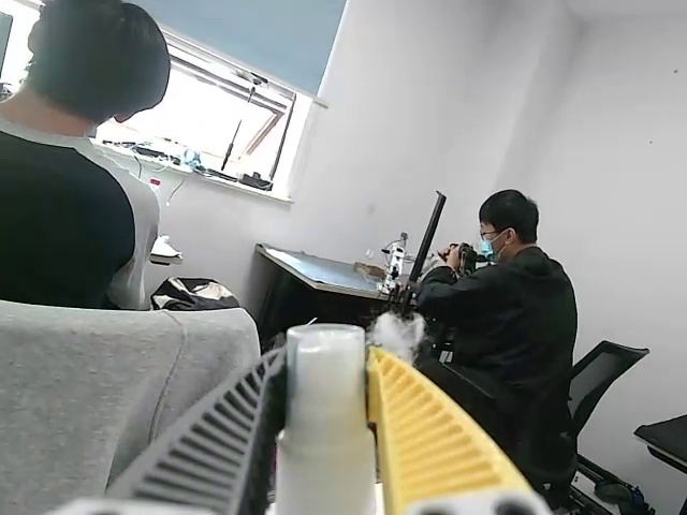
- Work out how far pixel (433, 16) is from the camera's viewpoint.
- 285.2 cm
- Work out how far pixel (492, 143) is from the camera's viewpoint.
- 302.3 cm
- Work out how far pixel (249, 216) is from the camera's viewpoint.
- 262.4 cm
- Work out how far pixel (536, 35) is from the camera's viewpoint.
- 286.6 cm
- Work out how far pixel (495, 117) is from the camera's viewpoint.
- 302.0 cm
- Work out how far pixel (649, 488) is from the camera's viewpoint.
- 231.8 cm
